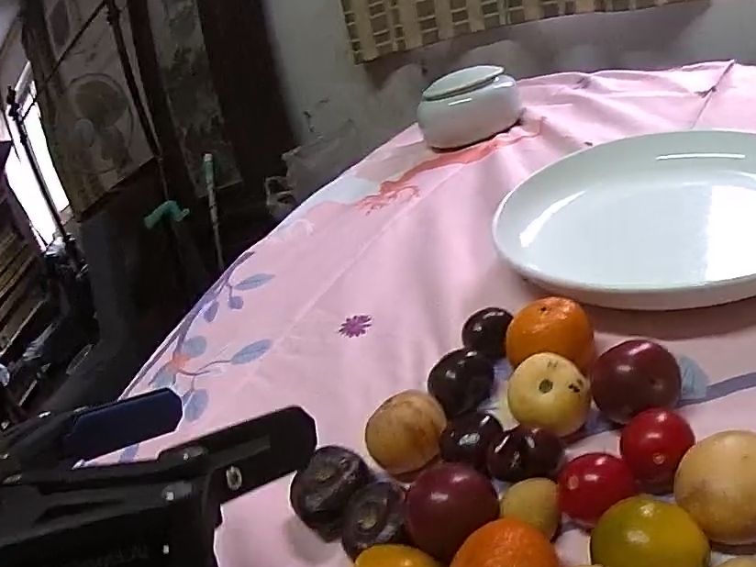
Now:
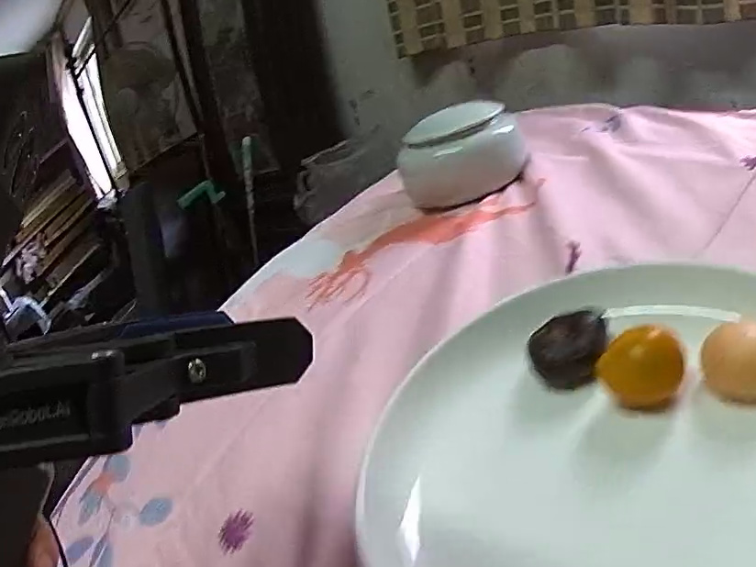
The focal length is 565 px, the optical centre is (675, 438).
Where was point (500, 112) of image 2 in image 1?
[500, 72]
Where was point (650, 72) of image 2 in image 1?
[588, 56]
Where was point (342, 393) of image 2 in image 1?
[430, 239]
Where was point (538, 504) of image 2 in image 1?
[621, 246]
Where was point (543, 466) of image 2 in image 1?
[617, 232]
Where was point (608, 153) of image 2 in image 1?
[589, 98]
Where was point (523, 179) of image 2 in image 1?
[522, 122]
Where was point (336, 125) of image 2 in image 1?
[292, 135]
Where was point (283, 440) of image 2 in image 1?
[384, 273]
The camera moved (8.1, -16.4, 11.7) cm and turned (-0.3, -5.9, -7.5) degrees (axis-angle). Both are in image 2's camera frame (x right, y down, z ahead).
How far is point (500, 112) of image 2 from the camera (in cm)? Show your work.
Same point in image 1: (500, 72)
Lens distortion: too large to triangulate
Depth ≈ 48.5 cm
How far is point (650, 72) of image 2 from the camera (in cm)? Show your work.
Same point in image 1: (588, 56)
Lens distortion: too large to triangulate
Depth ≈ 100.6 cm
